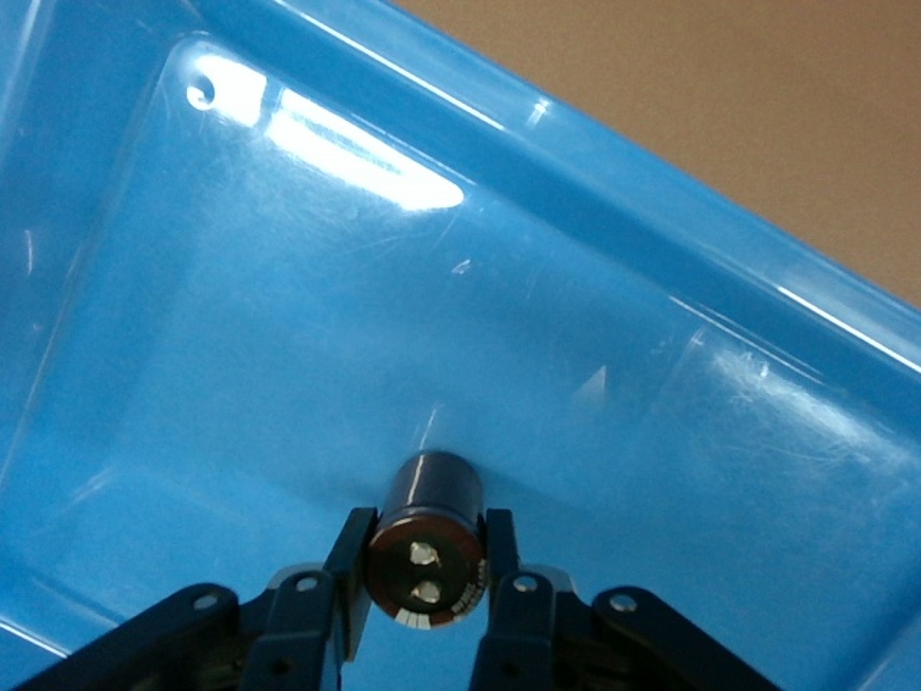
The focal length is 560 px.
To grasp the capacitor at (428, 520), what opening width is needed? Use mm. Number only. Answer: 27
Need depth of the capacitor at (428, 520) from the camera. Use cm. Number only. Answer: 13.6
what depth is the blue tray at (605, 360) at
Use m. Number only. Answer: 0.166
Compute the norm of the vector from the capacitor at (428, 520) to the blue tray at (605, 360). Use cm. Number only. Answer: 7.1
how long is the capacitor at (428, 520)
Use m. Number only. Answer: 0.050
